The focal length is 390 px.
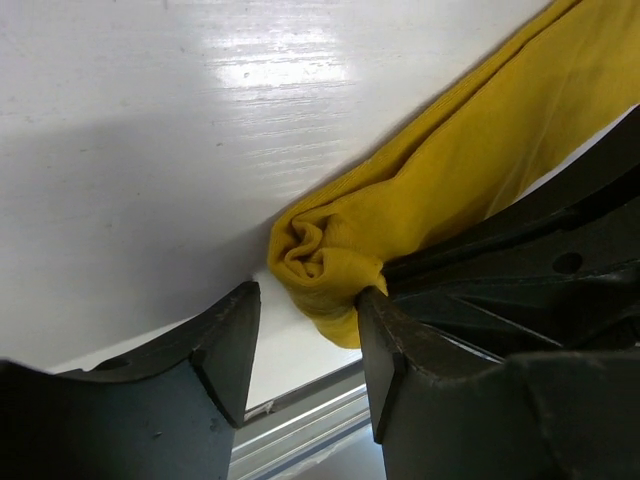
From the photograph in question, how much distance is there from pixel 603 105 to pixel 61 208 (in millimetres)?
218

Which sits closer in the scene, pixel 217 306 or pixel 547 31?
pixel 217 306

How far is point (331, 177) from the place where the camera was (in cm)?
13.6

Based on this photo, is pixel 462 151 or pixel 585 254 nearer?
pixel 585 254

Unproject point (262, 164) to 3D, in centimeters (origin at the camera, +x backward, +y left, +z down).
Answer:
(-11.9, 1.8, -2.5)

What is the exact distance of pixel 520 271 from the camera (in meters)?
0.134

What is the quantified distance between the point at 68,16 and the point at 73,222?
4.8 centimetres

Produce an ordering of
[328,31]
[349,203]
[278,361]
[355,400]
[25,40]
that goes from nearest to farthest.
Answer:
[25,40]
[328,31]
[349,203]
[278,361]
[355,400]

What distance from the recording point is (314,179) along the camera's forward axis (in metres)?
0.133

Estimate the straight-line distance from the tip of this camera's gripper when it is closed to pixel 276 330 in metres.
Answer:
0.037

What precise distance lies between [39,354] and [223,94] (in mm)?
97

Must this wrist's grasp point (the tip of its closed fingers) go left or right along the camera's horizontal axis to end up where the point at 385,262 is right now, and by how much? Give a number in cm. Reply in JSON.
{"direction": "right", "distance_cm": 3.2}

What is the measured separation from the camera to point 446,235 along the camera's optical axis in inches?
6.76

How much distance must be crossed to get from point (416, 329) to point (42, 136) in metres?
0.096

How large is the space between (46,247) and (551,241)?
0.500ft

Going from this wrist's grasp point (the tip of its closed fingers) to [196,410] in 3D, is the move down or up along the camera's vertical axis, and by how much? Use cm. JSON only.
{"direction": "down", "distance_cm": 1.8}

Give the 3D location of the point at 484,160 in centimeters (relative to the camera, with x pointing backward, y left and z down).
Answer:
(-15.7, -6.5, -3.4)

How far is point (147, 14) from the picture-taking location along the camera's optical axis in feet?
0.268

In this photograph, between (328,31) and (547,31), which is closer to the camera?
(328,31)

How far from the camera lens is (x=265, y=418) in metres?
0.243

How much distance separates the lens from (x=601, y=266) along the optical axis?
0.387 feet

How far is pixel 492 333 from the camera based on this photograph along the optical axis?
0.162m

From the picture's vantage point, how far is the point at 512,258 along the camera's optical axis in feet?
0.452

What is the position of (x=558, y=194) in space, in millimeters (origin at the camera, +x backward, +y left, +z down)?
(-137, -83, -18)

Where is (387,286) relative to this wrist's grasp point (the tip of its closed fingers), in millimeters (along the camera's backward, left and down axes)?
(-15, -33, 1)

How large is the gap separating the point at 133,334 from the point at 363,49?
0.388 feet

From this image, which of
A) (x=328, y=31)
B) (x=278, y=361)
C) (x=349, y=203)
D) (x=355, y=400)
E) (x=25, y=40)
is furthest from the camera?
(x=355, y=400)
